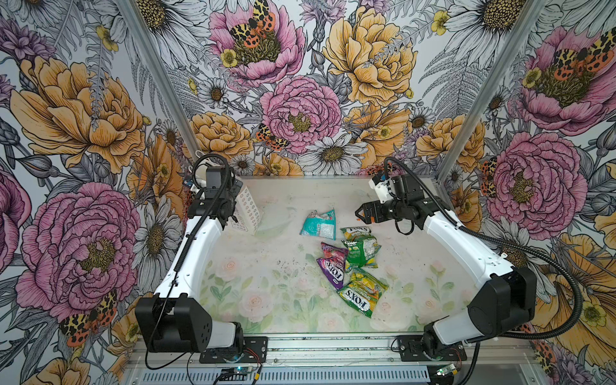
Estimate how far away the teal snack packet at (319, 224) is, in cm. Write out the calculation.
Edges: (302, 224), (336, 224)
True size ≈ 14.4 cm
Size in pixels = 336 - 302 = 34 px
Focal length ≈ 240 px
Distance from the camera = focal length · true size / size in pixels = 240 · 14.4 / 34 = 101.6 cm
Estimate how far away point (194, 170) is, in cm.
67.4
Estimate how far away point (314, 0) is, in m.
0.74
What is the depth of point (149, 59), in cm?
81.3
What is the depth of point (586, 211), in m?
0.61
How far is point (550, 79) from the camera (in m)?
0.70
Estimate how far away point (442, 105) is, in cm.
98.8
